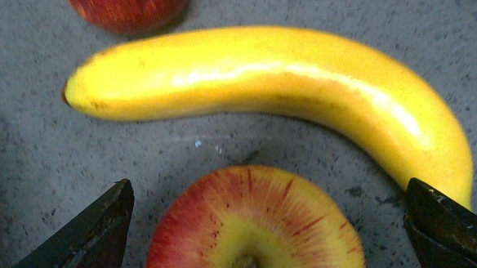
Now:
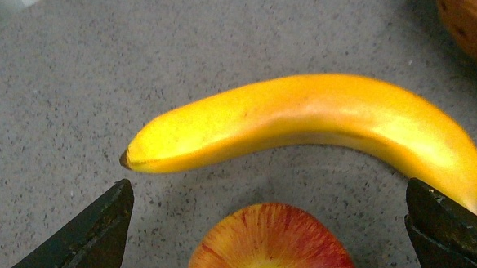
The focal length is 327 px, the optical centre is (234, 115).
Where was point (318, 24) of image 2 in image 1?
out of view
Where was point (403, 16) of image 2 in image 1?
out of view
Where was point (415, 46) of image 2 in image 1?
out of view
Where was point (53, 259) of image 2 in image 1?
on the gripper
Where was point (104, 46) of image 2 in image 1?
out of view
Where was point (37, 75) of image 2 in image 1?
out of view
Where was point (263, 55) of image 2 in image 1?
out of view
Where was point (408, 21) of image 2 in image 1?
out of view
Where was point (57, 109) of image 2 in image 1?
out of view
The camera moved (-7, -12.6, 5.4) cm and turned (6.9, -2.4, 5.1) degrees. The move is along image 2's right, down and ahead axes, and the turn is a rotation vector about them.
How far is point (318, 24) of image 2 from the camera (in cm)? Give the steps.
Match in image 1: out of view, so can't triangulate
Estimated depth ≈ 24.1 cm
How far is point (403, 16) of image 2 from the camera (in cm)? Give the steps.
Match in image 1: out of view, so can't triangulate
Estimated depth ≈ 23.3 cm
